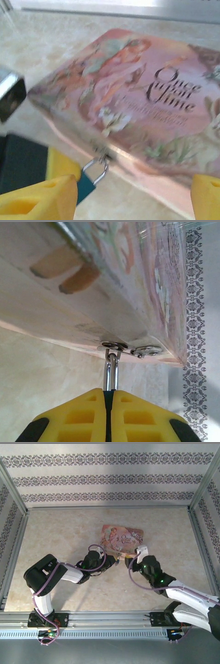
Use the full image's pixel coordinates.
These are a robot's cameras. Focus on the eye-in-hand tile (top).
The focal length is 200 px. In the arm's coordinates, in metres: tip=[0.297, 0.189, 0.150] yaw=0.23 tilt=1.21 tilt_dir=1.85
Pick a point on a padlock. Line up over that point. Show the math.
Padlock: at (87, 187)
Where the gripper would land: (144, 219)
Error right in the picture ≈ -0.054 m
Error up in the picture ≈ 0.035 m
Picture right, in the arm's axes = (cos(yaw), sin(yaw)) = (cos(0.23), sin(0.23)) = (0.974, 0.228)
Picture up, in the arm's axes = (-sin(yaw), cos(yaw)) = (-0.228, 0.974)
Move = error right × picture right + error up × picture up = -0.054 × (0.974, 0.228) + 0.035 × (-0.228, 0.974) = (-0.061, 0.022) m
Target = tip + move = (0.297, 0.189) + (-0.061, 0.022) = (0.236, 0.211) m
Distance to move = √((-0.061)² + 0.022²) = 0.065 m
Lined up before the move (within 0.02 m)? 0.065 ≥ 0.02, so no
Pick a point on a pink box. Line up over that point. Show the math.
Pink box: at (183, 107)
Where the gripper would land: (144, 219)
Error right in the picture ≈ 0.043 m
Error up in the picture ≈ 0.098 m
Picture right, in the arm's axes = (cos(yaw), sin(yaw)) = (cos(0.23), sin(0.23)) = (0.974, 0.228)
Picture up, in the arm's axes = (-sin(yaw), cos(yaw)) = (-0.228, 0.974)
Move = error right × picture right + error up × picture up = 0.043 × (0.974, 0.228) + 0.098 × (-0.228, 0.974) = (0.020, 0.105) m
Target = tip + move = (0.297, 0.189) + (0.020, 0.105) = (0.317, 0.294) m
Distance to move = √(0.020² + 0.105²) = 0.107 m
Lined up before the move (within 0.02 m)? 0.107 ≥ 0.02, so no
